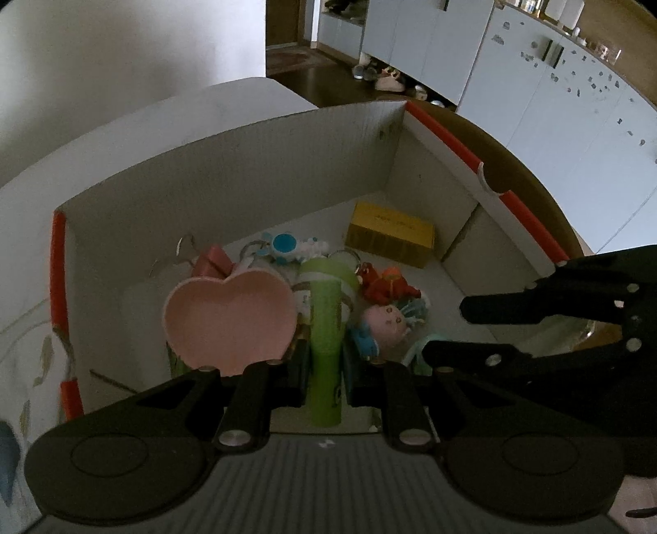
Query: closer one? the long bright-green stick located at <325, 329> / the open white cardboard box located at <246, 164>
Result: the long bright-green stick
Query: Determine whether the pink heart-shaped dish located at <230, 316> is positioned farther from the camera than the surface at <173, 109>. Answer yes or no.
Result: no
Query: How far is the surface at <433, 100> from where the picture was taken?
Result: ~1724 millimeters
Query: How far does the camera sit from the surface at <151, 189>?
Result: ~173 millimeters
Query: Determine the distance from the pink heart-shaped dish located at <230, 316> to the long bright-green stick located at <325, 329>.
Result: ~60 millimeters
